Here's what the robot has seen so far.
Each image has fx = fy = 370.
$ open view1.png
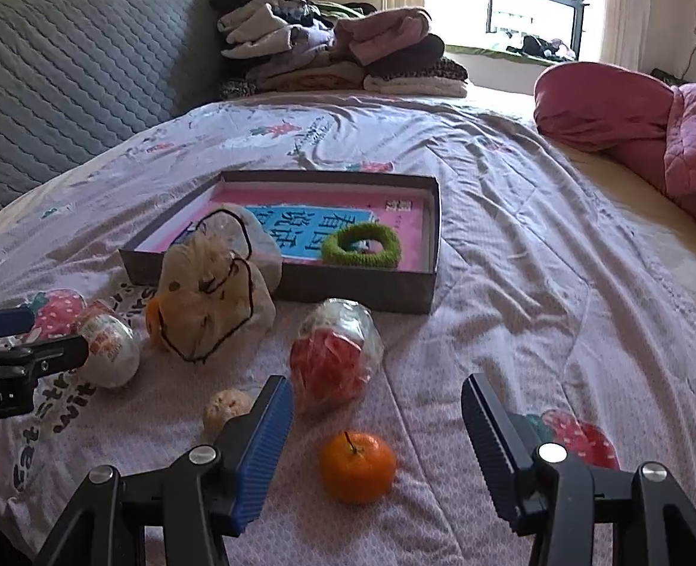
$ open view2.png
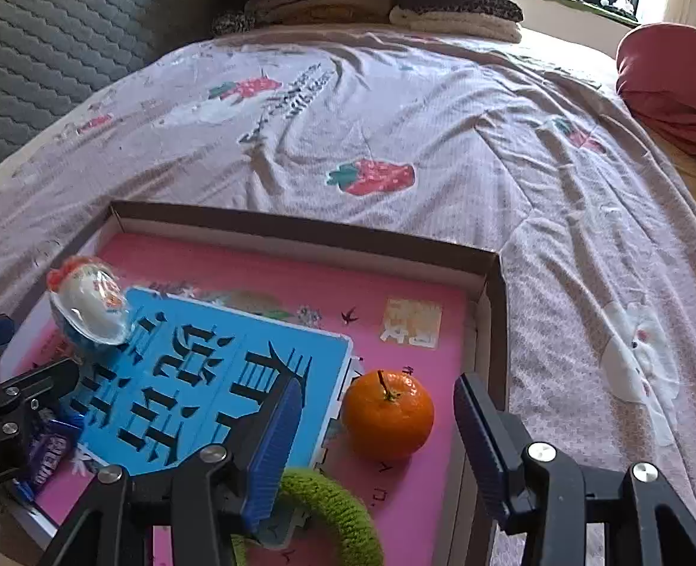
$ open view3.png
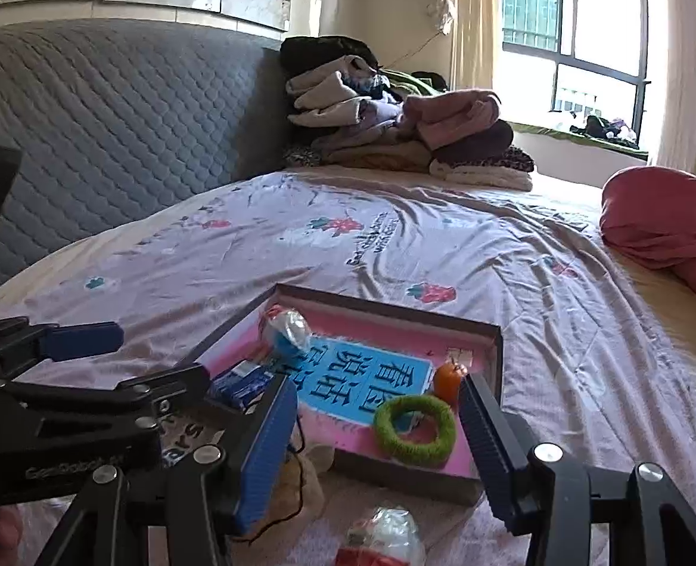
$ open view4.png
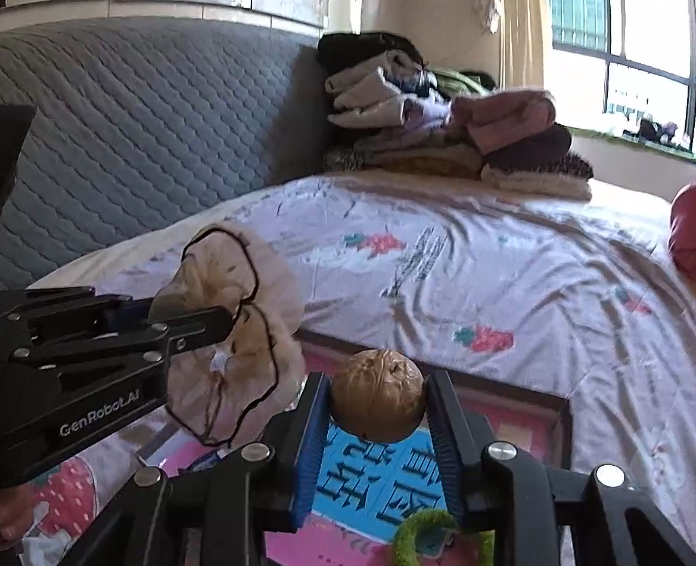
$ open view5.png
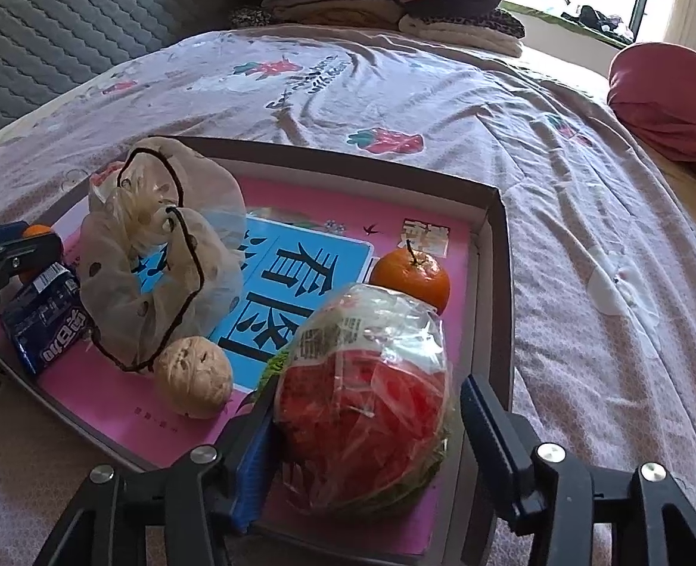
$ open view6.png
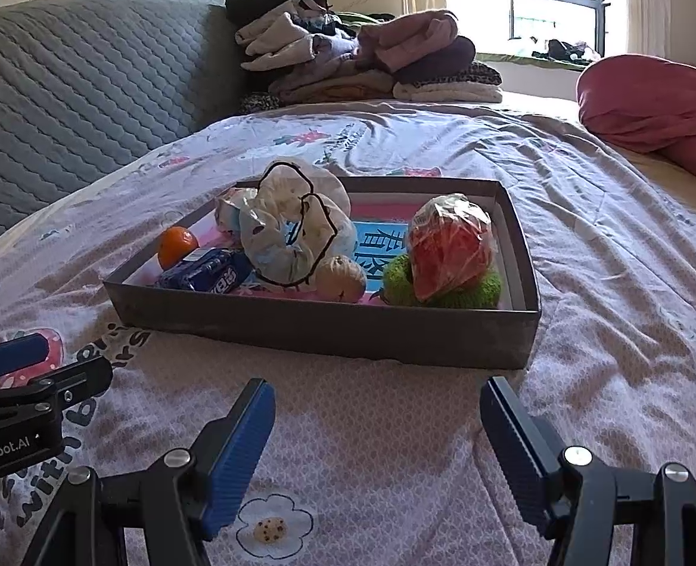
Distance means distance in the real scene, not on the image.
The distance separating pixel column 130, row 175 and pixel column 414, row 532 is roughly 770 millimetres.
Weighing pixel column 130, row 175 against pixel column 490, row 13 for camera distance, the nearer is pixel column 130, row 175.
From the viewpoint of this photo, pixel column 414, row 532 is 112 millimetres away.
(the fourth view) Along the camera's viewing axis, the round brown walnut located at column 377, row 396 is 105 millimetres out.
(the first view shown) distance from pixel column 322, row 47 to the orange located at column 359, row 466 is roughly 1506 millimetres
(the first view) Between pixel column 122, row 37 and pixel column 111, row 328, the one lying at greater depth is pixel column 122, row 37.
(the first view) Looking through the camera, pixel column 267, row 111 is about 854 millimetres away.
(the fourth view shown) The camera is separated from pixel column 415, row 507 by 223 millimetres.
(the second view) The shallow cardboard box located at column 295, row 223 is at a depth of 223 millimetres.
